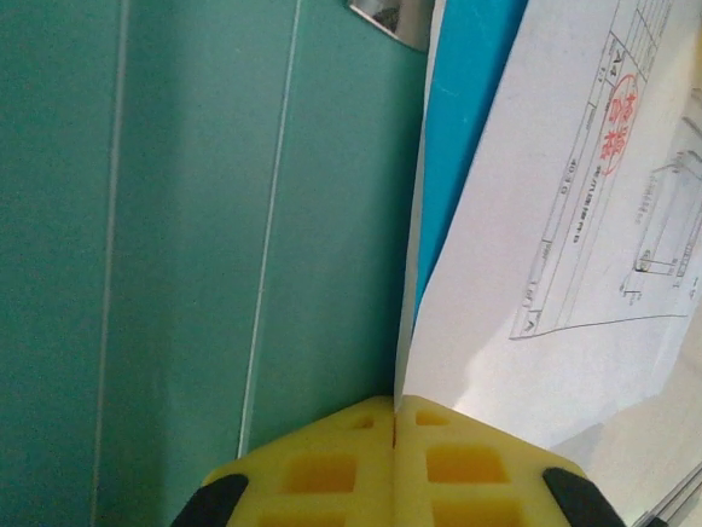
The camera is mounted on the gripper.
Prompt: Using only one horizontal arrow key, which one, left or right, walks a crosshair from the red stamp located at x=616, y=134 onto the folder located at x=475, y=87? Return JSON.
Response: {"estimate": "left"}

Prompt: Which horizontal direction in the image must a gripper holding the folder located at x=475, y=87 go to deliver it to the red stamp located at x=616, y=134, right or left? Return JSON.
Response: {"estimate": "right"}

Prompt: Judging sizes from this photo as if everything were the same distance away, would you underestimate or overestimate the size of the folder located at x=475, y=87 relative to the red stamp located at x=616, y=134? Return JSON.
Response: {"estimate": "overestimate"}

